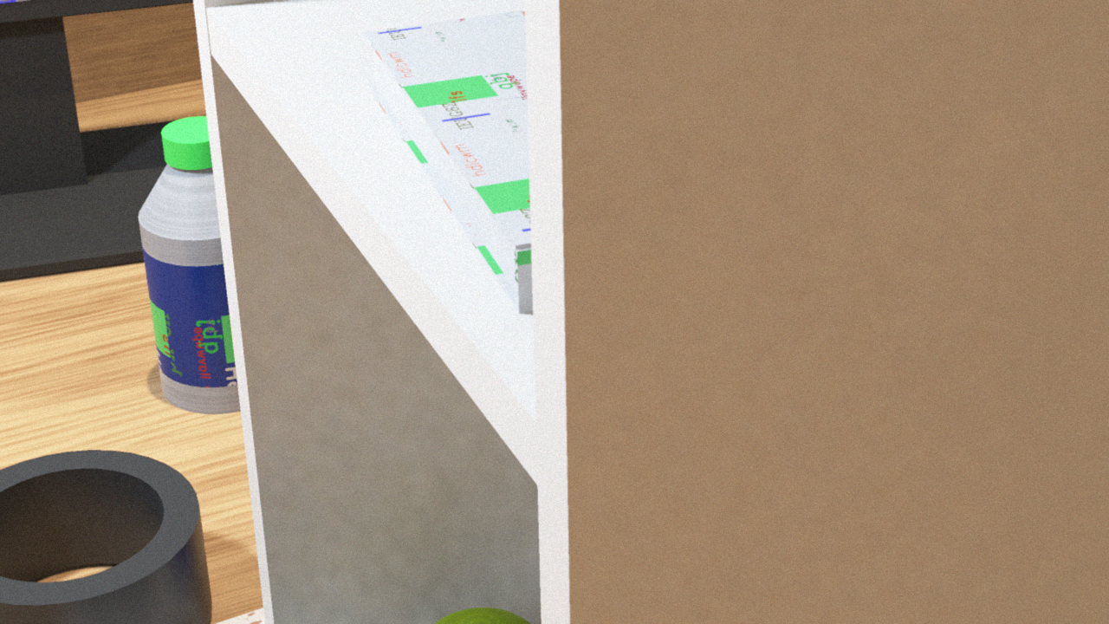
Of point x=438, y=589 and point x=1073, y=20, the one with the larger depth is point x=438, y=589.
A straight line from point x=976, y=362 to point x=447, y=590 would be 36.1 cm long.
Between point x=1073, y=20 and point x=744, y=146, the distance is 7.0 cm.
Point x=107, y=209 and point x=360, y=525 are 45.9 cm apart.
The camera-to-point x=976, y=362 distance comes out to 39.1 cm.
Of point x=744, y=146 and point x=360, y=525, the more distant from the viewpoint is point x=360, y=525.
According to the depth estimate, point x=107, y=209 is 108.6 cm from the camera.
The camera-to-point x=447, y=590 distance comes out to 71.6 cm.
